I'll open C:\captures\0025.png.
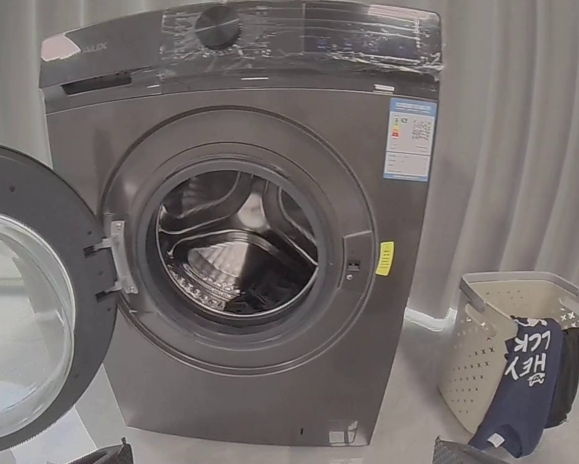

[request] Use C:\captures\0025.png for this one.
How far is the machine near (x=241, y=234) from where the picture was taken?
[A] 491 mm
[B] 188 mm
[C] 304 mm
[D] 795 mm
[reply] D
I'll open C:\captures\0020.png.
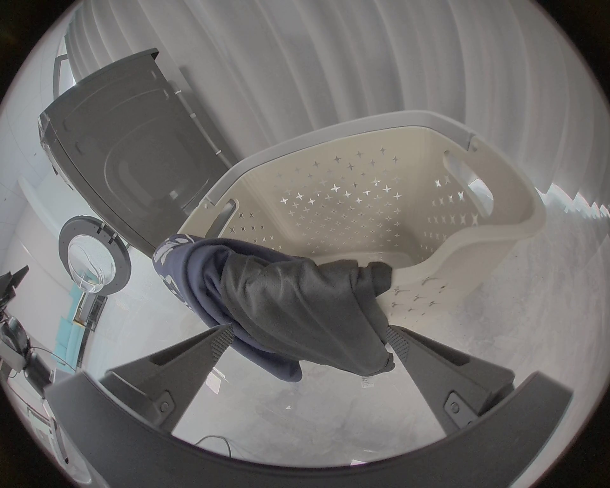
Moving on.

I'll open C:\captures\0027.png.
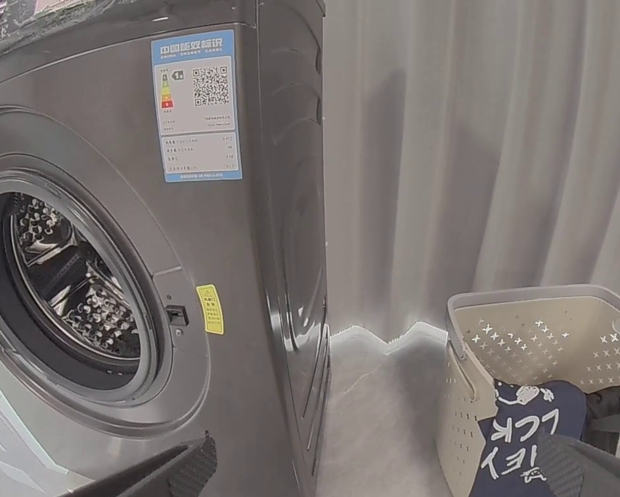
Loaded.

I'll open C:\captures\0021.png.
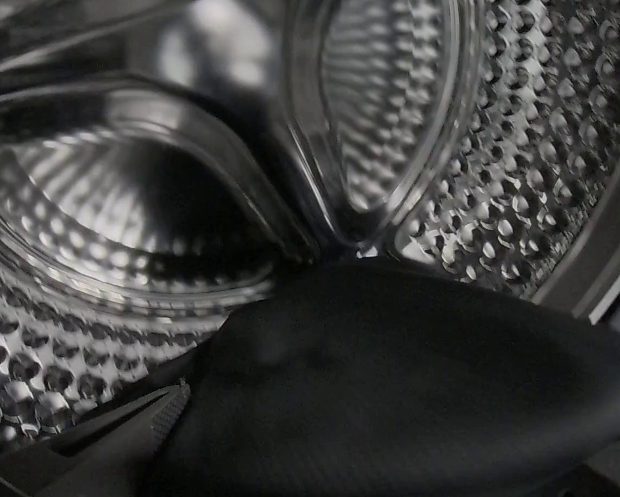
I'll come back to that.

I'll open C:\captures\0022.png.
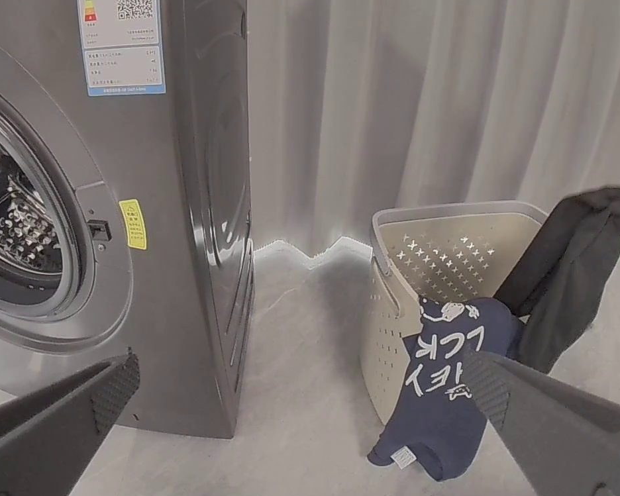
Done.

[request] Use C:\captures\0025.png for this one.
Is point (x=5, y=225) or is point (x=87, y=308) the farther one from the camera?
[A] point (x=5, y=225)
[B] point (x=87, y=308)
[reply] B
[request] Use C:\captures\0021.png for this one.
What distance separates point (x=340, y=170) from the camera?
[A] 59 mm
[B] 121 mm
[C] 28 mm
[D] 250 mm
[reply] D
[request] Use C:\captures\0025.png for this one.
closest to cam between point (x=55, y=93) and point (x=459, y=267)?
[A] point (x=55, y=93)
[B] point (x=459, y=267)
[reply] A
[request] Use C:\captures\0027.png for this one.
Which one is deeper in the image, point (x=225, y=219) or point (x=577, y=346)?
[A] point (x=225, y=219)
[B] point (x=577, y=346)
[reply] B
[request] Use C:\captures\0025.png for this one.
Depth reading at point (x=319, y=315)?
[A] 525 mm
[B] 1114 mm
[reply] A
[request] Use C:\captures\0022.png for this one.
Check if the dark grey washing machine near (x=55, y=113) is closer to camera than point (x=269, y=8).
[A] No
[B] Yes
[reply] B
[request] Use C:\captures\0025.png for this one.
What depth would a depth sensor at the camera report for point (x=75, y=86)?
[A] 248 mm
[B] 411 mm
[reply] B
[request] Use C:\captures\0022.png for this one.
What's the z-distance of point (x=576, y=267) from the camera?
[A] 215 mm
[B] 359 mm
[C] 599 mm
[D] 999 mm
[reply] B
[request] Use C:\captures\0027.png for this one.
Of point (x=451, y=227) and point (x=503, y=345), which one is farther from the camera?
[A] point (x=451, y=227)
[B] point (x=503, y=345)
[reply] A
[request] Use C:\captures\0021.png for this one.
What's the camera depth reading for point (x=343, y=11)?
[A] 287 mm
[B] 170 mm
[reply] B
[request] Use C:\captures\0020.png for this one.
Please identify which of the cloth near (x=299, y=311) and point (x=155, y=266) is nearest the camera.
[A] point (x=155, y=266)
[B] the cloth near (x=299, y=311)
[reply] B
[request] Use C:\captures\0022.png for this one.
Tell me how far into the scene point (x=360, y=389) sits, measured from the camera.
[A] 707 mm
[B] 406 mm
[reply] A
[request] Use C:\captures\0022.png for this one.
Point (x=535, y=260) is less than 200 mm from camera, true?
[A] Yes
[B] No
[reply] B
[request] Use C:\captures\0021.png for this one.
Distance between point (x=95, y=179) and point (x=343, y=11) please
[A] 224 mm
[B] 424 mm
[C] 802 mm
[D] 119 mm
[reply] A
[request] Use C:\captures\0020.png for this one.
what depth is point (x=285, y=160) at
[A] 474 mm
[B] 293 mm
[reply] B
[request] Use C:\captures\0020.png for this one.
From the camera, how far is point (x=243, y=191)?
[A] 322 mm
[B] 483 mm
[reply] A
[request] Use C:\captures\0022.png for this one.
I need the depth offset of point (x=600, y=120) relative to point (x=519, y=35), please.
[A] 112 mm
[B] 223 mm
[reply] A
